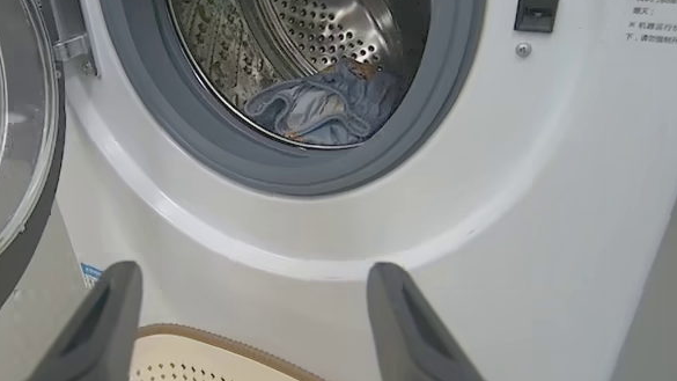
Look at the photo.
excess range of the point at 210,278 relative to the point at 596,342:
5.9 inches.
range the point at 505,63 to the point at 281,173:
7.7 inches.
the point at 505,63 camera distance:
14.2 inches.
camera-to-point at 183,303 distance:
23.6 inches.
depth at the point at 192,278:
22.3 inches.
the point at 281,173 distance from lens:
18.8 inches.
